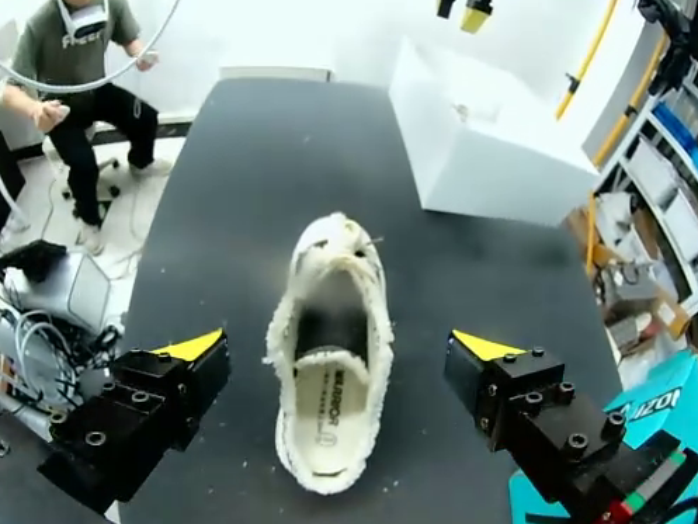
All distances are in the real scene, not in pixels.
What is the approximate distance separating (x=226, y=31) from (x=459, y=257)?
4.766 ft

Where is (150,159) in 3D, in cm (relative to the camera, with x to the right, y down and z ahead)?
(-102.2, -50.4, 121.8)

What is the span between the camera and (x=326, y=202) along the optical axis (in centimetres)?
38.3

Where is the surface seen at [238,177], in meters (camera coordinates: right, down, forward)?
(-0.154, -0.115, 0.380)

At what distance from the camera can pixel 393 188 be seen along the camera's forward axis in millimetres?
421

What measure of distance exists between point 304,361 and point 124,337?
204 mm

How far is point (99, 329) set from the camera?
74.6cm

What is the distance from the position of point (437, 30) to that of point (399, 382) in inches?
59.52

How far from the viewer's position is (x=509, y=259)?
39.2 centimetres

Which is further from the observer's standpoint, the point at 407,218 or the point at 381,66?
the point at 381,66

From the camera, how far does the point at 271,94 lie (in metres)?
0.518

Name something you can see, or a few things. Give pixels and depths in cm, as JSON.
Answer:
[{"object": "white shoebox", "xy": [488, 139], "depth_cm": 30.7}, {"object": "shoe", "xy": [330, 394], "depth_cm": 23.8}]

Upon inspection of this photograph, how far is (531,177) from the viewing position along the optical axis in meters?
0.354

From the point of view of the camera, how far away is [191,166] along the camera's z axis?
378 mm

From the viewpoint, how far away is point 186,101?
51.53 inches

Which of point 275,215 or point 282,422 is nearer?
point 282,422

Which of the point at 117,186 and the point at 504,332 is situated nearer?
the point at 504,332

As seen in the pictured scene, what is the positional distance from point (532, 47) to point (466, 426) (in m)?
1.801
